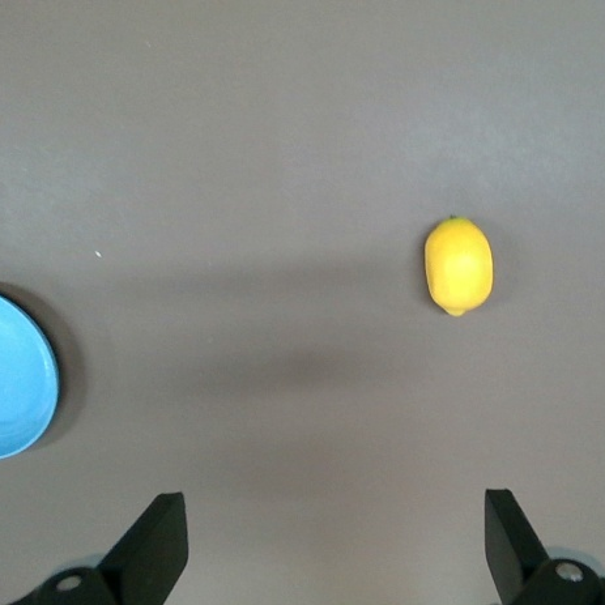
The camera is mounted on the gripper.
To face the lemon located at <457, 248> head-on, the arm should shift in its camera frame up.
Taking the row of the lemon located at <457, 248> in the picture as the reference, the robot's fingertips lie below it.
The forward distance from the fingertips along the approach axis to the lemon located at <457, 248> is 29 centimeters.
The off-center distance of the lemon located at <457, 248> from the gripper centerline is 9 centimeters to the right.
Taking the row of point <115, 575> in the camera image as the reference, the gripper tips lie above it.
